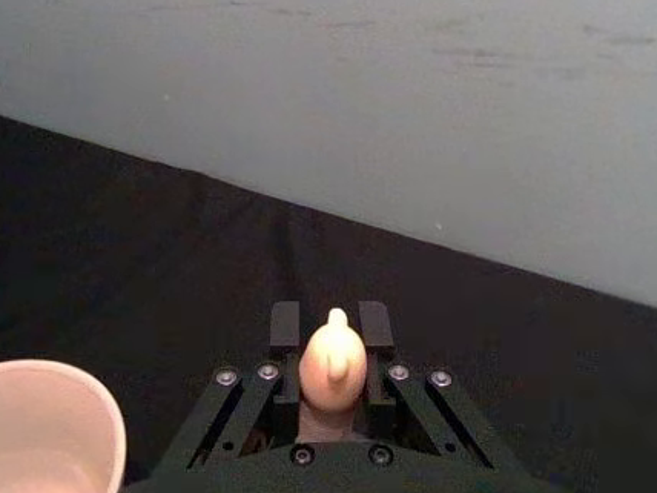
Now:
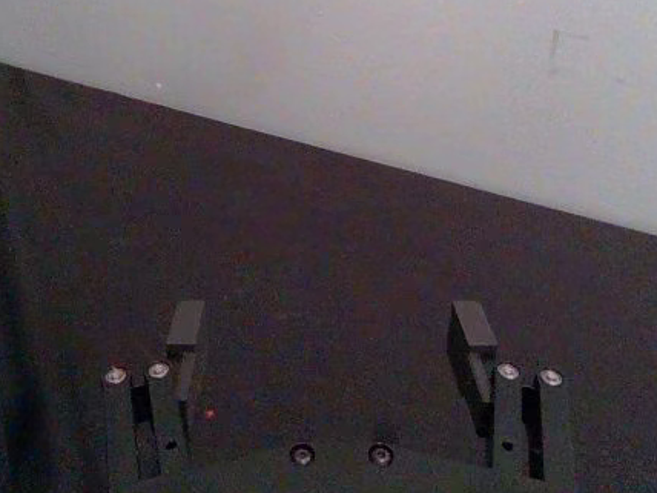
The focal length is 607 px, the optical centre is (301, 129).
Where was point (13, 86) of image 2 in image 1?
[313, 231]
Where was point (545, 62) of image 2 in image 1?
out of view
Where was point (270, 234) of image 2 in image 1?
[573, 399]
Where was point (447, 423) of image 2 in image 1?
out of view
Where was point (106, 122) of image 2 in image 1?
[398, 267]
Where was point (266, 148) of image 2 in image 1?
[553, 296]
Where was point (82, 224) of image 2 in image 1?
hidden
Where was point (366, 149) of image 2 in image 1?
out of view
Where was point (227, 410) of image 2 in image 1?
out of view
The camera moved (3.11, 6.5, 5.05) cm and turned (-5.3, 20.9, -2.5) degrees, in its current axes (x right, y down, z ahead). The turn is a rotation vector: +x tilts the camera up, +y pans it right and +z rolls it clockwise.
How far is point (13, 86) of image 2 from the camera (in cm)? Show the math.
In image 1: (313, 231)
Lens distortion: small
With the camera's turn undone = (313, 231) rotated by (5.3, -20.9, 2.5) degrees = (80, 173)
Parallax in y = 173 - 86 = 87 px
Pixels from centre = 173 - 129 = 44 px
Depth = (focal length × move down - pixels from centre × move ahead) / parallax = (607 × 6.5 - 44 × 5.05) / 87 = (3945.5 - 222.2) / 87 = 3723.3 / 87 = 42.8 cm
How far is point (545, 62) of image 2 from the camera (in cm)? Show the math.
In image 1: out of view, so can't triangulate
Depth ≈ 36.5 cm
